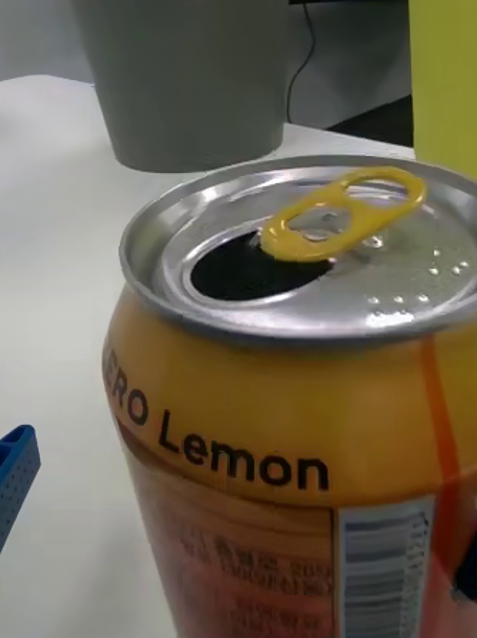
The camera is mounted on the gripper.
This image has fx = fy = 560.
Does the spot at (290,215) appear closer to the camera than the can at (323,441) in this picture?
no
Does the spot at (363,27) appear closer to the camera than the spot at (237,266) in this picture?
no
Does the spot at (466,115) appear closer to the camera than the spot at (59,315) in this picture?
yes
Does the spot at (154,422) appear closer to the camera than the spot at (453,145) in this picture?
yes
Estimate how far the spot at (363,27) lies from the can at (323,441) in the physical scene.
Between the can at (323,441) and the spot at (363,27), the distance is 3.212 metres.
